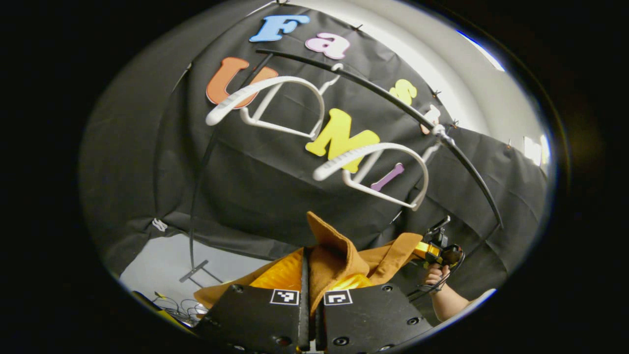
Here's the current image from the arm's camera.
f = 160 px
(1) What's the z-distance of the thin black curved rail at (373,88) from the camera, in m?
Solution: ~0.201 m
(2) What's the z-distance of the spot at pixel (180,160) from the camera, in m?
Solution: ~0.581 m
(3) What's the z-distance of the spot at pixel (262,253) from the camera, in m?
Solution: ~1.094 m
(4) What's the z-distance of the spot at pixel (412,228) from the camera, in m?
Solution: ~0.958 m
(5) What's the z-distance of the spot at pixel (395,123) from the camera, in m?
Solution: ~0.777 m
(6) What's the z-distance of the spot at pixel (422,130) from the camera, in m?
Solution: ~0.800 m
